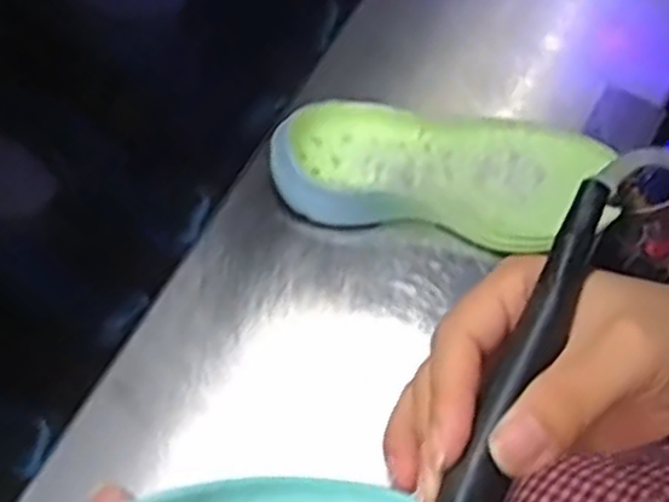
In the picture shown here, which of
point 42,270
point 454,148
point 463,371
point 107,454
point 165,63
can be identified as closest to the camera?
point 463,371

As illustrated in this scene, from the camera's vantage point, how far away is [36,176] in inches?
26.00

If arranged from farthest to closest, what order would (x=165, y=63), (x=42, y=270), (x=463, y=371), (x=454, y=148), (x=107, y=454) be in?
(x=165, y=63) > (x=42, y=270) > (x=454, y=148) > (x=107, y=454) > (x=463, y=371)

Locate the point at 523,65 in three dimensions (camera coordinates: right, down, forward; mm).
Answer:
(140, -137, 639)

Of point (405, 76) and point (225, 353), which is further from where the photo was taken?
point (405, 76)

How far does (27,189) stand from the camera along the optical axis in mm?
657

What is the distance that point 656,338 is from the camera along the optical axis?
0.243 meters

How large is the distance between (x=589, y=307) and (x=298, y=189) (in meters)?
0.340

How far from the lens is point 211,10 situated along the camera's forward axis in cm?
76.8

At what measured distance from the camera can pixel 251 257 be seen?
1.921 feet

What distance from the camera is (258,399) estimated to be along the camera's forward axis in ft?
1.787

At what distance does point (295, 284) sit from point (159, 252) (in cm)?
13.9

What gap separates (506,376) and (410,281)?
1.080ft

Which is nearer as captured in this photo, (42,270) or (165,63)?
(42,270)

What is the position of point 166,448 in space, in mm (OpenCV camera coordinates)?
(-102, 120, 535)

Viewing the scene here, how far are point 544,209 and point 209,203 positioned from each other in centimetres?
24.8

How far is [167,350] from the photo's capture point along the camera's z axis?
569 mm

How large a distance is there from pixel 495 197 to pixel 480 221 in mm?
22

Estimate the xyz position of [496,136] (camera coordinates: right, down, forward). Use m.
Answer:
(0.111, -0.079, 0.588)

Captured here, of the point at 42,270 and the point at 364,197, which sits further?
the point at 42,270

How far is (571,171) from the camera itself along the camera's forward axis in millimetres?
566

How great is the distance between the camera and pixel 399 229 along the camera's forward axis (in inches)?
22.89

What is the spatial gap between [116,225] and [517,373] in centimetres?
47.4
